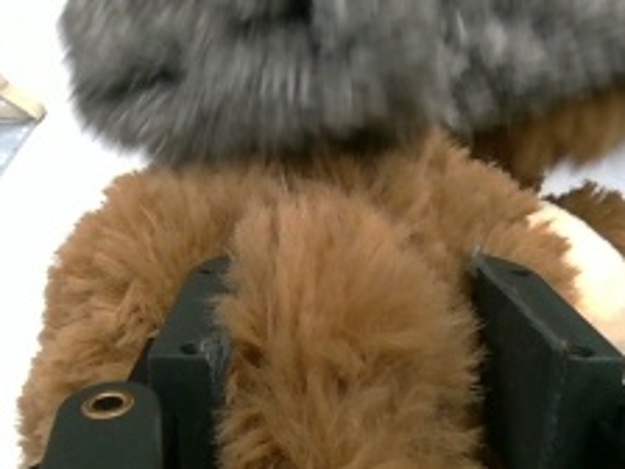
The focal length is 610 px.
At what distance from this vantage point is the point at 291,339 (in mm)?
79

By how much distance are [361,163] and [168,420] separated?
53 mm

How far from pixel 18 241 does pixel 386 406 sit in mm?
242

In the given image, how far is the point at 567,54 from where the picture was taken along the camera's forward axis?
13.0 centimetres

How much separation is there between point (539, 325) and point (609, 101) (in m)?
0.086

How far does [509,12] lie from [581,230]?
49mm

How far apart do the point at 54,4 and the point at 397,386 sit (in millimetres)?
417

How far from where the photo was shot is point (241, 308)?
83 millimetres

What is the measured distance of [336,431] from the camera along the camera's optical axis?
0.074 m

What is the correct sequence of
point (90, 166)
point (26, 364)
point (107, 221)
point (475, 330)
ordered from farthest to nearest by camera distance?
1. point (90, 166)
2. point (26, 364)
3. point (107, 221)
4. point (475, 330)

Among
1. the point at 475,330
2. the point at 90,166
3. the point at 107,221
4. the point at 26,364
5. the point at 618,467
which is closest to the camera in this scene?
the point at 618,467

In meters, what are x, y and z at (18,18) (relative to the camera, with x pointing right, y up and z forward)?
(-0.195, 0.143, 0.403)

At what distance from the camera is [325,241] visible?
3.44 inches

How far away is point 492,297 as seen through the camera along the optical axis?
9.0 cm

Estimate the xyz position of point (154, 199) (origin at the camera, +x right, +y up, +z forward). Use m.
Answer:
(-0.029, 0.006, 0.112)

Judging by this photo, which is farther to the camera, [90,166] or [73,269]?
[90,166]

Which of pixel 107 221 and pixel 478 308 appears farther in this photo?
pixel 107 221

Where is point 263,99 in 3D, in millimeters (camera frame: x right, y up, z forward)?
(-10, 26, 120)

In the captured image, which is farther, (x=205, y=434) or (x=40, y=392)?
(x=40, y=392)

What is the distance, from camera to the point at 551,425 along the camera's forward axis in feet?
0.239

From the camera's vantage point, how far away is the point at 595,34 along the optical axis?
128 mm

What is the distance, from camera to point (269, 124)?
0.378 feet
